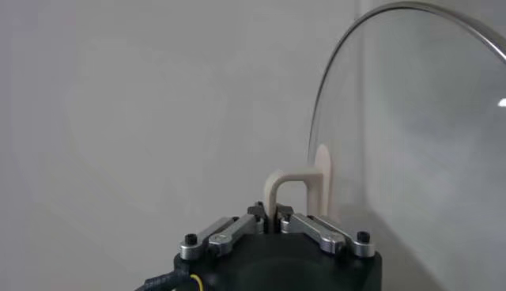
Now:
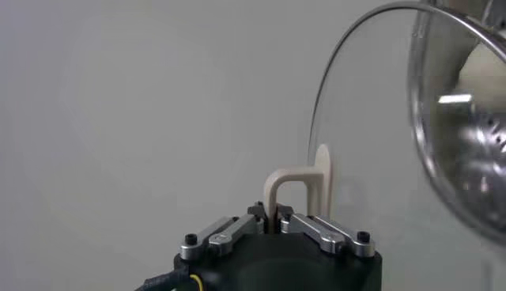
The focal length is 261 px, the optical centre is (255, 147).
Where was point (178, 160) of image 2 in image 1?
[32, 41]
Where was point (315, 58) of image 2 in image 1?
out of view
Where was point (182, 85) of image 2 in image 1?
out of view
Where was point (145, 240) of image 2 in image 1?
[22, 141]
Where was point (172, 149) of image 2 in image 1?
[22, 30]
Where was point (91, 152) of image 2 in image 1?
out of view
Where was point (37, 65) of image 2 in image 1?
out of view
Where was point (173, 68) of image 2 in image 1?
out of view
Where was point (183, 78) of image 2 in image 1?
out of view
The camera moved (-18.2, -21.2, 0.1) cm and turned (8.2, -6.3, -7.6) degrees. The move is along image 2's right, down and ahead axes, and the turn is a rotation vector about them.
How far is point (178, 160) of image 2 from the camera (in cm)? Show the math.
In image 1: (32, 41)
Lens distortion: small
With the camera's turn undone = (32, 41) rotated by (-8.2, 6.3, 7.6) degrees = (98, 66)
Shift in y = 66 - 160 = -94 px
Pixels from centre = 66 - 147 = -81 px
Depth = (focal length × move down - pixels from centre × move ahead) / shift = (261 × (-21.2) - (-81) × 0.1) / (-94) = (-5533.2 - (-8.1)) / (-94) = -5525.1 / (-94) = 58.8 cm
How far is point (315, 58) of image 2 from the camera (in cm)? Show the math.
In image 1: out of view, so can't triangulate
Estimated depth ≈ 51.2 cm
